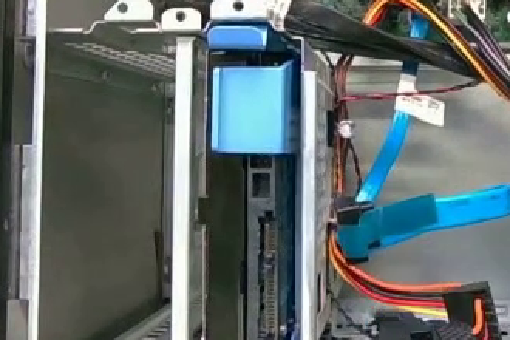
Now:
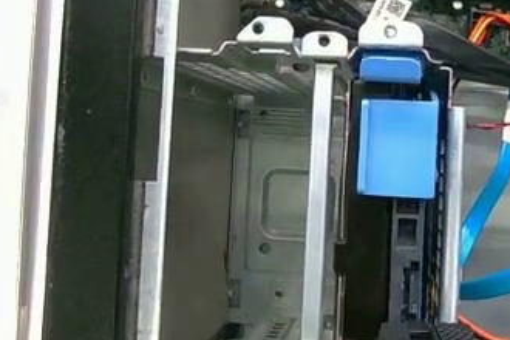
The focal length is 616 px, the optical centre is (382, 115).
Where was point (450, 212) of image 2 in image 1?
[305, 167]
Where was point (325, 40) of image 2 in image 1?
[181, 16]
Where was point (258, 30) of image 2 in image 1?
[123, 9]
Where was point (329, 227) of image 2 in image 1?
[193, 184]
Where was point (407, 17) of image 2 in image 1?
[298, 0]
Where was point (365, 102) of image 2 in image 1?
[217, 70]
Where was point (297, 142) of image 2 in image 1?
hidden
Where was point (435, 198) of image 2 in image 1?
[284, 153]
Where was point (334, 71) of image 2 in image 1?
[195, 44]
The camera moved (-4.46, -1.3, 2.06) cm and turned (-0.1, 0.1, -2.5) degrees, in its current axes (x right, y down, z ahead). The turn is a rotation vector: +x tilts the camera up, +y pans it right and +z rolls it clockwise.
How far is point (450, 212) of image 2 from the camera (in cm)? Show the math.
Same point in image 1: (305, 167)
Lens distortion: small
With the camera's turn undone = (305, 167) rotated by (0.1, -0.1, 2.5) degrees = (302, 162)
Disparity in x = 302 - 450 = -148 px
Pixels from centre = 302 - 382 = -80 px
Depth = (focal length * move right - pixels from centre * move ahead) / disparity = (616 * (-4.46) - (-80) * 2.06) / (-148) = (-2747.36 - (-164.8)) / (-148) = -2582.56 / (-148) = 17.4 cm
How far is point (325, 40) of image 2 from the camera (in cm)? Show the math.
Same point in image 1: (181, 16)
Lens distortion: small
With the camera's turn undone = (181, 16) rotated by (0.1, -0.1, 2.5) degrees = (184, 6)
Disparity in x = 184 - 325 = -141 px
Pixels from centre = 184 - 382 = -198 px
Depth = (focal length * move right - pixels from centre * move ahead) / disparity = (616 * (-4.46) - (-198) * 2.06) / (-141) = (-2747.36 - (-407.88)) / (-141) = -2339.48 / (-141) = 16.6 cm
